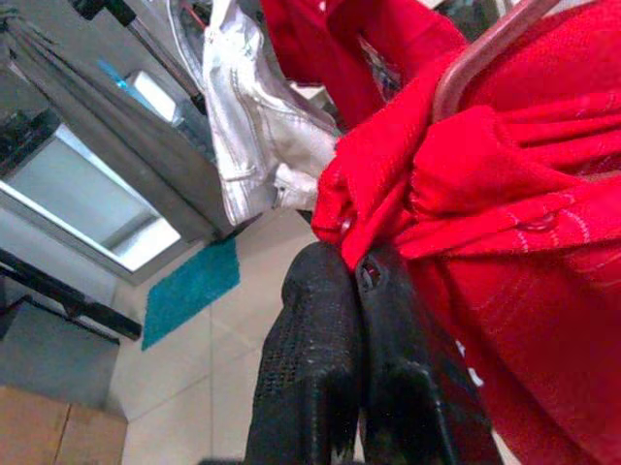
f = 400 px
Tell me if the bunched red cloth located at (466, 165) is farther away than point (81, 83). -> No.
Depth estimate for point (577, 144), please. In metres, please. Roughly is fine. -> Approximately 0.09 metres.
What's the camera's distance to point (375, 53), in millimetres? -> Approximately 465 millimetres.
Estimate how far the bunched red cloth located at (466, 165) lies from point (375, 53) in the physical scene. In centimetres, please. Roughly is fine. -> Approximately 44 centimetres.
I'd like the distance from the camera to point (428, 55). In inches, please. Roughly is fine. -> Approximately 15 inches.
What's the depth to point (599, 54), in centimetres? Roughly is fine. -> Approximately 8 centimetres.
